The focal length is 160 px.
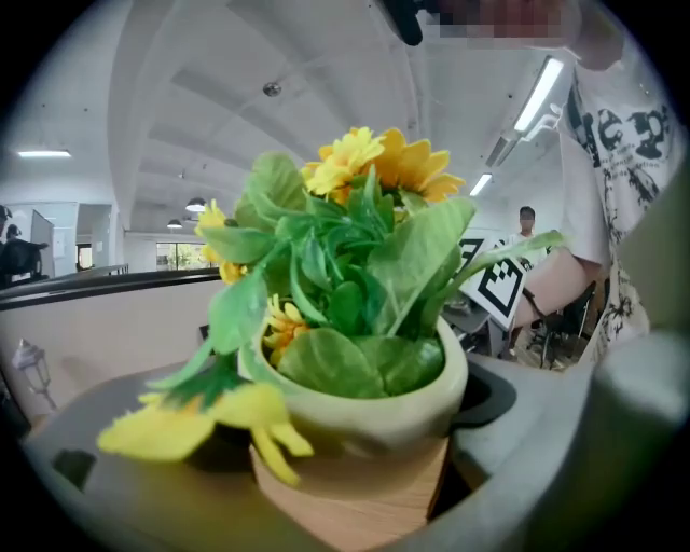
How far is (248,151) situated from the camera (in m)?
2.729

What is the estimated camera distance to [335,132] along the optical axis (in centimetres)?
260.7

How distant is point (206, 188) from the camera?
340.0cm

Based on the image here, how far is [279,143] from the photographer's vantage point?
2.766m

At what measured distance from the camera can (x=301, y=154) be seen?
3218 mm

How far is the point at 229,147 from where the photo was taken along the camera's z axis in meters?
2.419

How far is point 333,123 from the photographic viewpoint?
238.5 centimetres

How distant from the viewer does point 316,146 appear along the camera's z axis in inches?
117.69

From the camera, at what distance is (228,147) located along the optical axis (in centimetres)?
241.5
